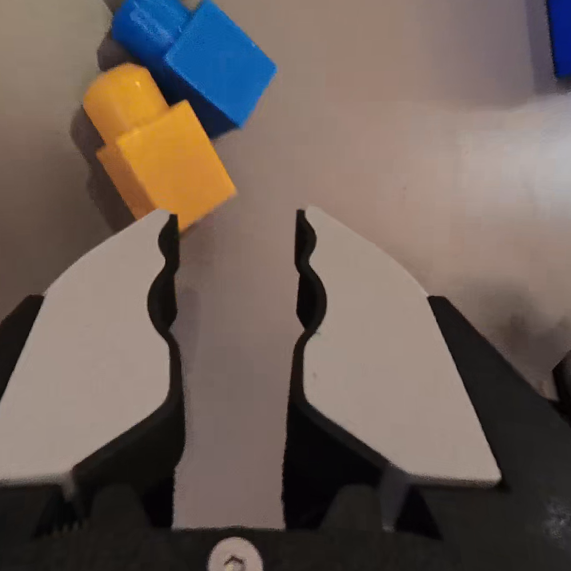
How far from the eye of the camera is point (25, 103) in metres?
0.153

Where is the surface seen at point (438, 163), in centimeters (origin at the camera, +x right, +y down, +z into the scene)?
(9.0, -7.7, 28.3)

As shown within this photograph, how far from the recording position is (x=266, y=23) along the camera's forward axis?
20.5cm

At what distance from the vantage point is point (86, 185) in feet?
0.552

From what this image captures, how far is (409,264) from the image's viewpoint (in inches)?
10.91

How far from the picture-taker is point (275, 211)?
22.0 centimetres

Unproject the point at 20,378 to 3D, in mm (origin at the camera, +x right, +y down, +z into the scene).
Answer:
(-44, 14, 73)

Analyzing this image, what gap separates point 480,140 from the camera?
305mm

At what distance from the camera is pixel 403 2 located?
0.831 ft

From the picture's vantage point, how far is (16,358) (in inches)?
2.99

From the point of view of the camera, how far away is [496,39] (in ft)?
0.999
